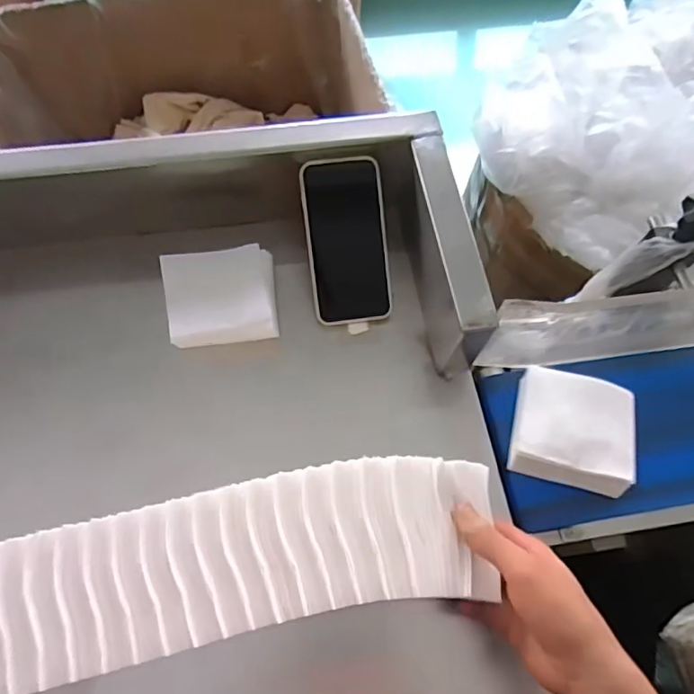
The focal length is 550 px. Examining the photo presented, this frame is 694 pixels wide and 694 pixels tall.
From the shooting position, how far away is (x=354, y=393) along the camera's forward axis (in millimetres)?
541

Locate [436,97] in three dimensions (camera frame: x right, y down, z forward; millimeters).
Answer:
(218, -608, 1346)

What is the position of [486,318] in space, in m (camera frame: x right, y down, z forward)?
(0.112, -0.023, 0.444)

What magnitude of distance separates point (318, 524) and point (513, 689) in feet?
0.795

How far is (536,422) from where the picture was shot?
1.575ft

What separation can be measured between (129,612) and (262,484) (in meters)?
0.114

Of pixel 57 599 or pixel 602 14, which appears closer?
pixel 57 599

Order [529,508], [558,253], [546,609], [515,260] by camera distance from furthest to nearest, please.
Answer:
[515,260], [558,253], [529,508], [546,609]

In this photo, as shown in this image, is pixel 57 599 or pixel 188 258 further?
pixel 188 258

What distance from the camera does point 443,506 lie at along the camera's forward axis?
401 mm

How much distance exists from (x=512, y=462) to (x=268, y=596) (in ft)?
0.811

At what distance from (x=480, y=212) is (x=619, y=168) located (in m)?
0.241

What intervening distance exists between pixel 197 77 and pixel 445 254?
75.2 centimetres

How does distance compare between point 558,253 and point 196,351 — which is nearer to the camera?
point 196,351

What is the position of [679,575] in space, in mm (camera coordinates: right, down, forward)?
(524, 361, 870)

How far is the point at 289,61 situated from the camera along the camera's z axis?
99.1 centimetres

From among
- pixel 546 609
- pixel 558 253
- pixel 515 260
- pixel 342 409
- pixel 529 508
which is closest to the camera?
pixel 546 609

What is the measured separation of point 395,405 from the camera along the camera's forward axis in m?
0.532

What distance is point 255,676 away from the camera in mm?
440

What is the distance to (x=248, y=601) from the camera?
0.359m

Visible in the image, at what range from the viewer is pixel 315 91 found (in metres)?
1.068

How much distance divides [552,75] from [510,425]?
603 millimetres

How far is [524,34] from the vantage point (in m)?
0.926
